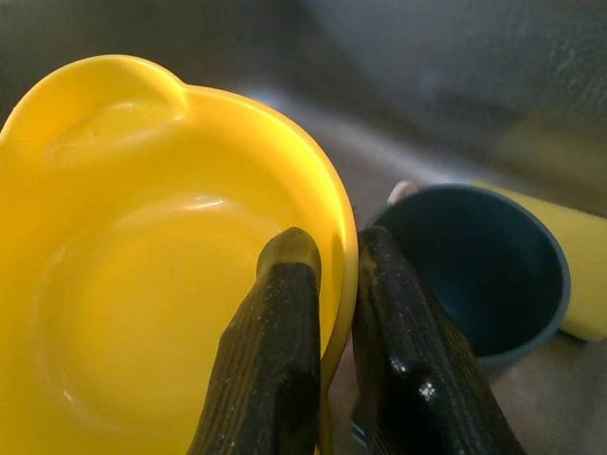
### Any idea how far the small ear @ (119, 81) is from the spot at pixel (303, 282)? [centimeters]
Approximately 10.1 centimeters.

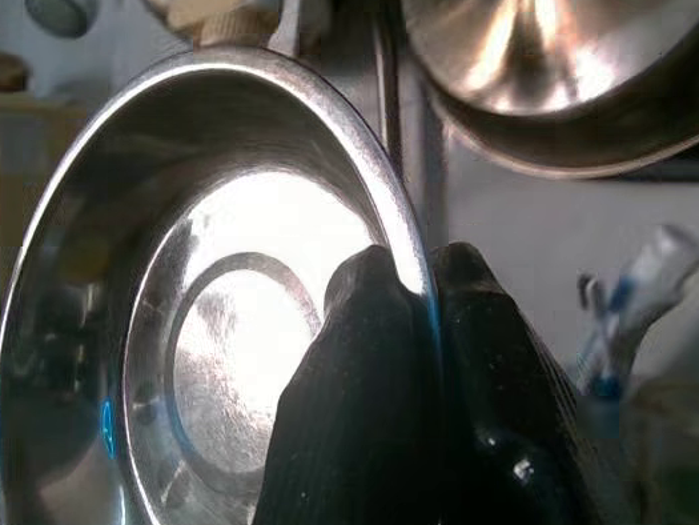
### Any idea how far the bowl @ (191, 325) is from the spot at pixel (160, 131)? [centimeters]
Approximately 5.9 centimeters.

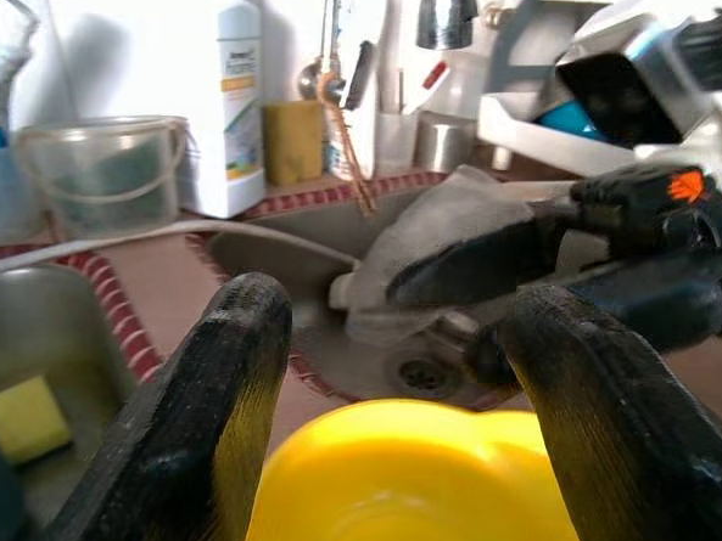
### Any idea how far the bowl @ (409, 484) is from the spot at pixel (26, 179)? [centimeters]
Approximately 40.0 centimeters.

